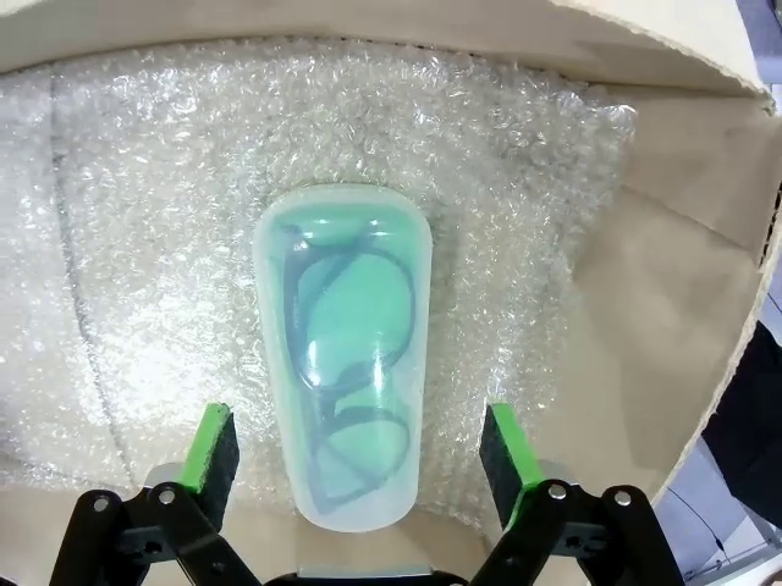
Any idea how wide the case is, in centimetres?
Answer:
Roughly 6.2 centimetres.
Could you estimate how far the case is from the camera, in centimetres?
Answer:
About 16.5 centimetres.
